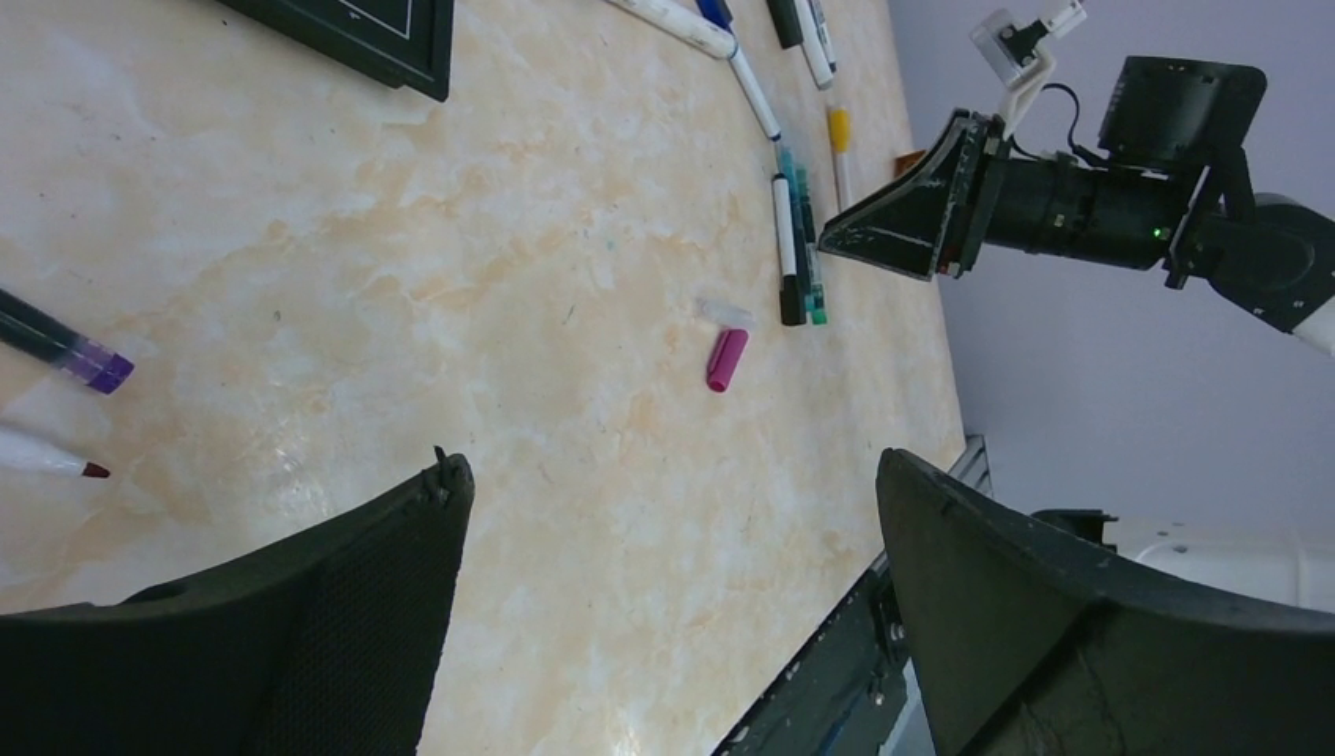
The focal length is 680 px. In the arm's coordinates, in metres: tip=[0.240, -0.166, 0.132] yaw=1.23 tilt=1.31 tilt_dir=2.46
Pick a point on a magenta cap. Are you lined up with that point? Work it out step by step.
Magenta cap: at (734, 337)
Where the gripper would land if lowered vertically: (389, 497)
Gap right in the image ~ 0.190 m
Gap up in the image ~ 0.105 m
Image right, in the arm's axes = (cos(yaw), sin(yaw)) = (cos(1.23), sin(1.23)) = (0.334, 0.942)
Image up, in the arm's axes = (-sin(yaw), cos(yaw)) = (-0.942, 0.334)
Move = gap right * image right + gap up * image up = 0.190 * (0.334, 0.942) + 0.105 * (-0.942, 0.334) = (-0.035, 0.214) m
New position = tip + move = (0.240, -0.166) + (-0.035, 0.214) = (0.205, 0.048) m
Length of the move = sqrt((-0.035)**2 + 0.214**2) = 0.217 m
Lined up (within 0.02 m)? 0.217 >= 0.02, so no
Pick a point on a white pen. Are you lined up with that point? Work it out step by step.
White pen: at (30, 455)
Where the gripper would land if lowered vertically: (389, 497)
Gap right in the image ~ -0.090 m
Gap up in the image ~ 0.001 m
Image right, in the arm's axes = (cos(yaw), sin(yaw)) = (cos(1.23), sin(1.23)) = (0.334, 0.942)
Image up, in the arm's axes = (-sin(yaw), cos(yaw)) = (-0.942, 0.334)
Move = gap right * image right + gap up * image up = -0.090 * (0.334, 0.942) + 0.001 * (-0.942, 0.334) = (-0.031, -0.084) m
New position = tip + move = (0.240, -0.166) + (-0.031, -0.084) = (0.209, -0.250) m
Length of the move = sqrt((-0.031)**2 + (-0.084)**2) = 0.090 m
Lined up (within 0.02 m)? 0.090 >= 0.02, so no
